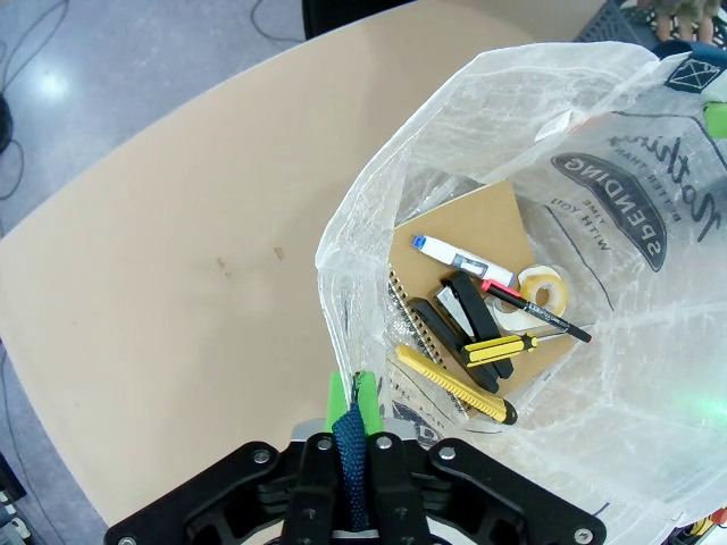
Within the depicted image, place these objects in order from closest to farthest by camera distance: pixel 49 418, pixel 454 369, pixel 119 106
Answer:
pixel 454 369
pixel 49 418
pixel 119 106

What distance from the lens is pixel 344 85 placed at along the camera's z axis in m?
0.396

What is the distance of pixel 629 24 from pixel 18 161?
1.956 meters

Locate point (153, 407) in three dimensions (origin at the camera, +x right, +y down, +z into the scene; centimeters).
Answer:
(-22.4, 13.8, 38.7)

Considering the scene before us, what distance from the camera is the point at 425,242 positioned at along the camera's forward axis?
0.901ft

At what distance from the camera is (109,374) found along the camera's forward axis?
1.256ft

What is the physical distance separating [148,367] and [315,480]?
1.218ft

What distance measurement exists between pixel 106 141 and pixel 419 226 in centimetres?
147.8

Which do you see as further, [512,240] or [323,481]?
[512,240]

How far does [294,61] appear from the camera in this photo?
1.284 ft

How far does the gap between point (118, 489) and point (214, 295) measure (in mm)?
277

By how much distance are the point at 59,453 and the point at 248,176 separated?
1.362ft

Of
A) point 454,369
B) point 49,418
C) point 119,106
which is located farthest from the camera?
point 119,106

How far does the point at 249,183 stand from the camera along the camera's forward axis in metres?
0.391

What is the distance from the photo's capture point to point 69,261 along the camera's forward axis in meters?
0.376

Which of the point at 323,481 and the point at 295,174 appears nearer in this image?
the point at 323,481

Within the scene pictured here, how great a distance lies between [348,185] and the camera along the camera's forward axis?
39.8 centimetres

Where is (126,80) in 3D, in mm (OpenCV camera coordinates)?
(-901, -755, 1259)

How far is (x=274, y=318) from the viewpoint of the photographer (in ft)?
1.296

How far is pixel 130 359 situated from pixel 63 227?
0.169 metres

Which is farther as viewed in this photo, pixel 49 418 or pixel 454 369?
pixel 49 418

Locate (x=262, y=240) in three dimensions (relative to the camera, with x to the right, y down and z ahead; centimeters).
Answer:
(-9.8, -3.7, 39.3)

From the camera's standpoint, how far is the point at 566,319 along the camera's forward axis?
1.067 feet
